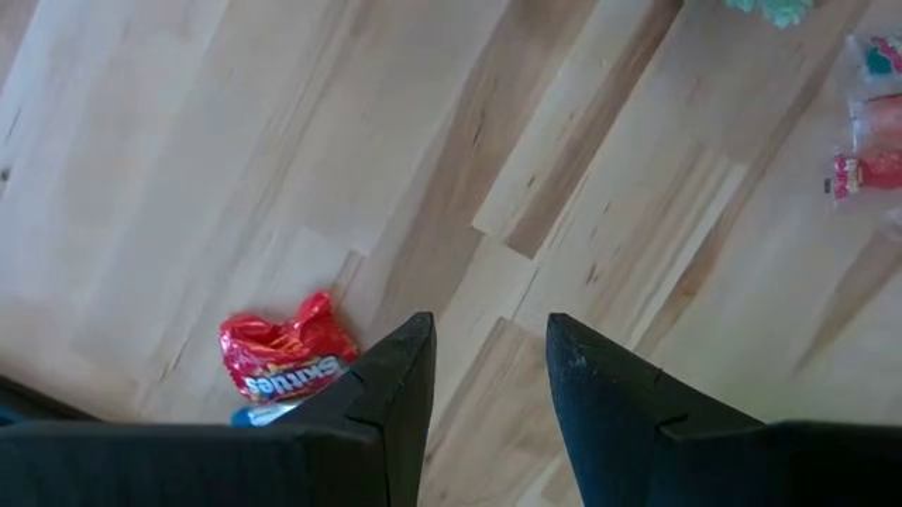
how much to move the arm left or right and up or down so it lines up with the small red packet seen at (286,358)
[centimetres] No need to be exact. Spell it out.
left: eleven centimetres / down: nine centimetres

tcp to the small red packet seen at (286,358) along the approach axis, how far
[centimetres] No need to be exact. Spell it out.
thirteen centimetres

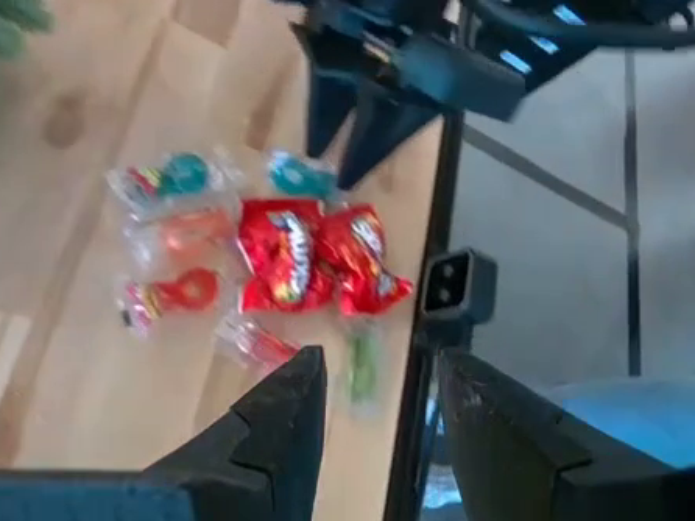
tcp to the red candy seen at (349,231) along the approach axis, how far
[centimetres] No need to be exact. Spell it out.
twenty-three centimetres

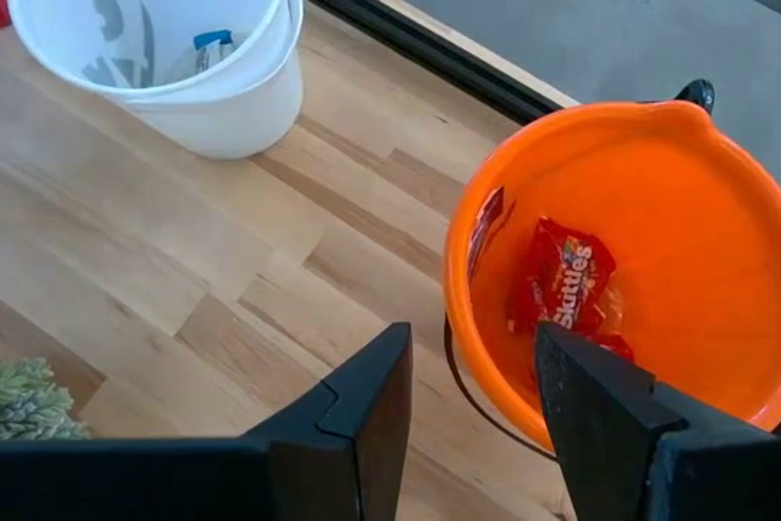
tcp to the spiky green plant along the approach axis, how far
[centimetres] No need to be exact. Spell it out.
ten centimetres

